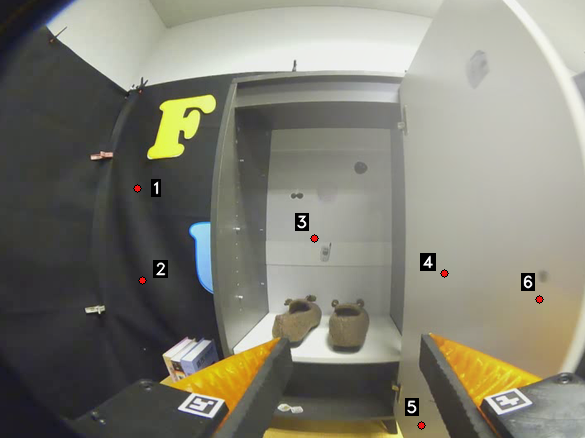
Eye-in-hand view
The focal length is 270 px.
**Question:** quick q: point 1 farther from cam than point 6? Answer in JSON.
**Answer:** {"answer": true}

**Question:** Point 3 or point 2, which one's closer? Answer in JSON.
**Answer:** {"answer": "point 3"}

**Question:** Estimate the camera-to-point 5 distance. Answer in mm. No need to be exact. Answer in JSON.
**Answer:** {"answer_mm": 252}

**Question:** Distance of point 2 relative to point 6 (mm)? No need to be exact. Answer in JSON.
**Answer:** {"answer_mm": 1087}

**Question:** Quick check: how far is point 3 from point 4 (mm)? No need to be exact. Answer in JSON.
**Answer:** {"answer_mm": 488}

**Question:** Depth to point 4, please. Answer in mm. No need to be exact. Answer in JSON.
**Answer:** {"answer_mm": 264}

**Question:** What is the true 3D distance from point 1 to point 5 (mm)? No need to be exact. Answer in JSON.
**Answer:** {"answer_mm": 1138}

